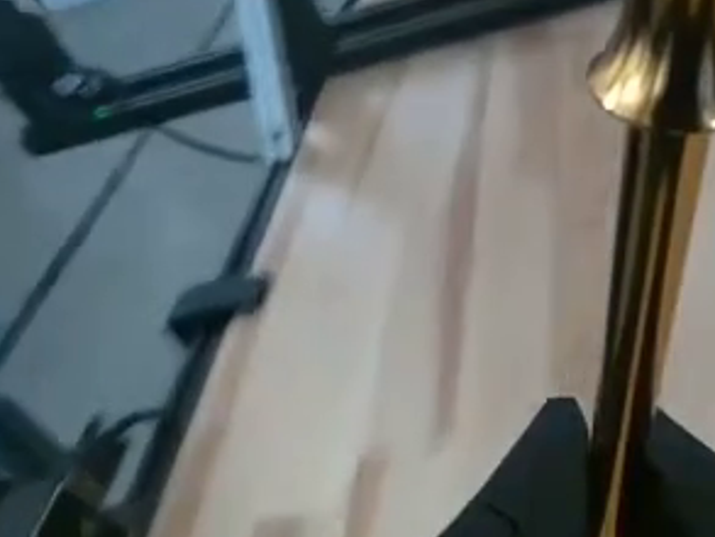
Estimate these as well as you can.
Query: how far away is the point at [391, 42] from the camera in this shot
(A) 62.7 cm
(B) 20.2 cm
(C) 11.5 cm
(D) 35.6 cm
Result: A
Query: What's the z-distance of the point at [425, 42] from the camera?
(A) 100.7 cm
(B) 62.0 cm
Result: B
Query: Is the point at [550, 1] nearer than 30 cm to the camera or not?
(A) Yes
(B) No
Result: B
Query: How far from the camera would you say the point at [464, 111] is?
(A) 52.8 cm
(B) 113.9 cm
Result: A
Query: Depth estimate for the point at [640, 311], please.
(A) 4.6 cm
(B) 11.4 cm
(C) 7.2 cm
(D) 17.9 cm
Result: C
